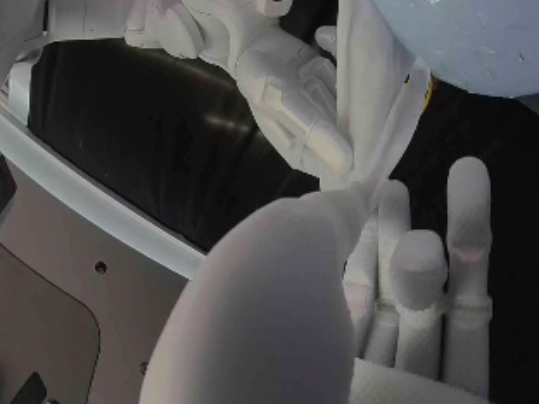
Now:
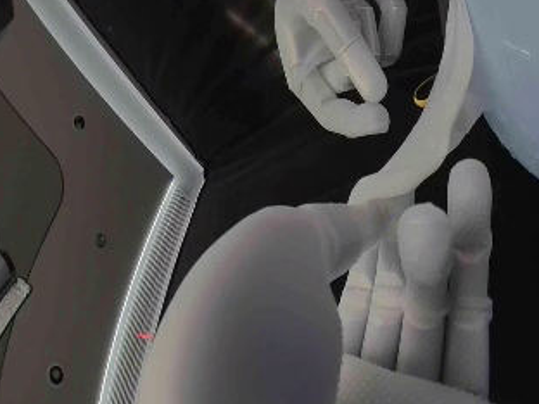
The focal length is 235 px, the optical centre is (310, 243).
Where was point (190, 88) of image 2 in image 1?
[193, 199]
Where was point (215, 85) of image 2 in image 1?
[214, 187]
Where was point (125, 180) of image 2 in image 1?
[155, 305]
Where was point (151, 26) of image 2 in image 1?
[142, 157]
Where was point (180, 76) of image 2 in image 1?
[181, 192]
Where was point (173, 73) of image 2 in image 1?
[174, 191]
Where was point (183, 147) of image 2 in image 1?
[202, 255]
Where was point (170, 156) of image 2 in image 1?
[190, 267]
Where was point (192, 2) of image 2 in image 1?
[172, 121]
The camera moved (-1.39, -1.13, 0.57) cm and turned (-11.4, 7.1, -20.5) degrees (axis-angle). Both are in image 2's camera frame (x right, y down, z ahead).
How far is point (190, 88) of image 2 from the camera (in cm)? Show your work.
Match in image 1: (193, 199)
Lens distortion: too large to triangulate
Depth by eye ≈ 115.0 cm
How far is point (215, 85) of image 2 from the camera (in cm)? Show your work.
Match in image 1: (214, 187)
Lens distortion: too large to triangulate
Depth by eye ≈ 112.6 cm
